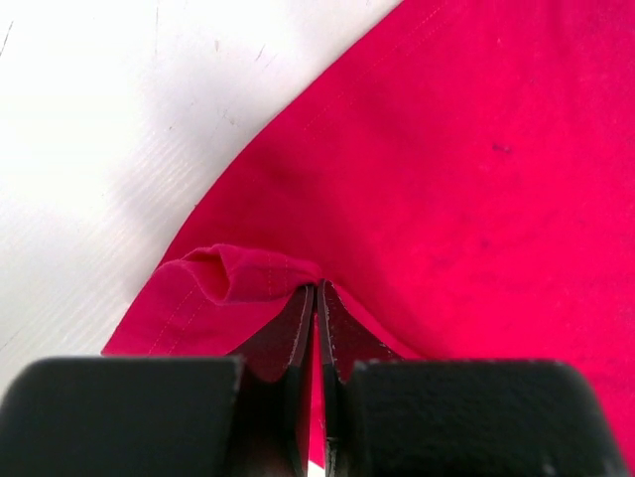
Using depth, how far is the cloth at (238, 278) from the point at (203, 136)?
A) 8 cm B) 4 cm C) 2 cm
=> A
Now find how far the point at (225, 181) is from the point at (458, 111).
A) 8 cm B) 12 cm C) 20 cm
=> B
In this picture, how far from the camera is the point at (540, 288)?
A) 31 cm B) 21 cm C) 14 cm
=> B
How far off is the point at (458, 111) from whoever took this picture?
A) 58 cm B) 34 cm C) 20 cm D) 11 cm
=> C
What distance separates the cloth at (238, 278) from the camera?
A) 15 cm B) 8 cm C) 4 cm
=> A
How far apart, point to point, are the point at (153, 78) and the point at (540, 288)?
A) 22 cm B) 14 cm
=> A
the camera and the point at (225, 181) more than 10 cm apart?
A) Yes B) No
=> A
